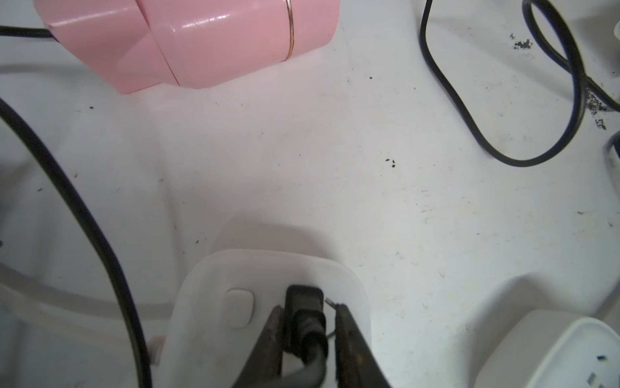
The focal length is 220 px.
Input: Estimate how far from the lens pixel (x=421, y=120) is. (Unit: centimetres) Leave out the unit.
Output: 19.1
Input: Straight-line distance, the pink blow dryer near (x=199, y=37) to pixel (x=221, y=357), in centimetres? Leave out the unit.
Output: 17.1
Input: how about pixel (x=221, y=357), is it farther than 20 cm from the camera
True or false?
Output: false
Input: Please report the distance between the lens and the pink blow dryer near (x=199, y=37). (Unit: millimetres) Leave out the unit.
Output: 128
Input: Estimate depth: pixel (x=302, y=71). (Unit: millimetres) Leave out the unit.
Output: 186
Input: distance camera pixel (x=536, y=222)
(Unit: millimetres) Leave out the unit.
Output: 181
